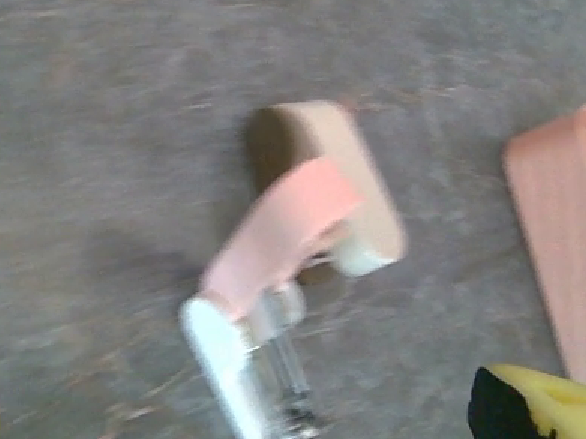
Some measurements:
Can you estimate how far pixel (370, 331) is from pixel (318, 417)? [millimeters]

44 mm

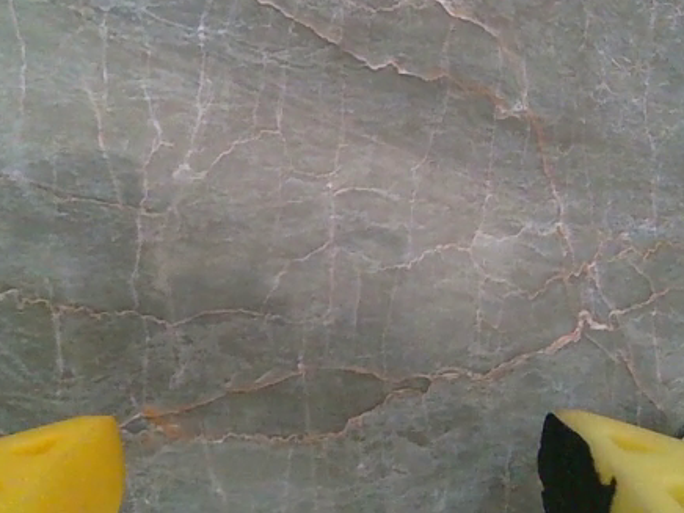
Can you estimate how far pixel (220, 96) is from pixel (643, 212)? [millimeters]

136 mm

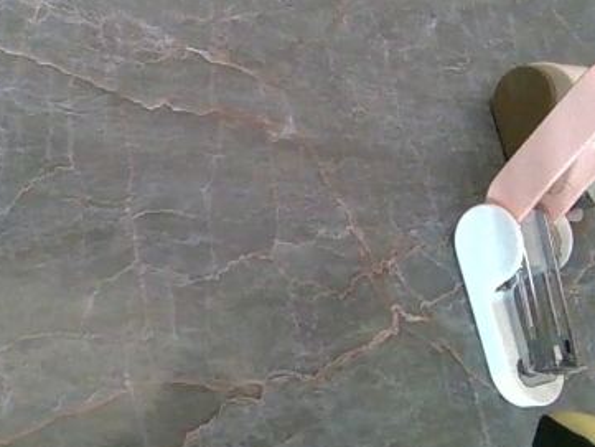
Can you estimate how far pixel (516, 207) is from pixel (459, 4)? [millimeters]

106 mm

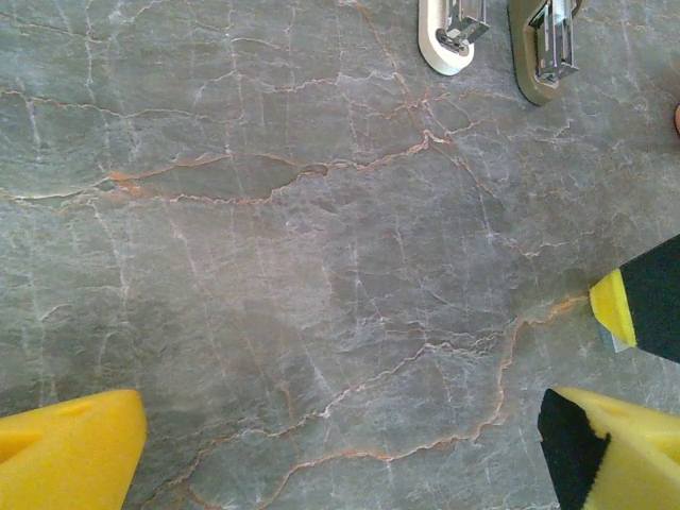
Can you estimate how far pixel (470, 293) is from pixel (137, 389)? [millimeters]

132 mm

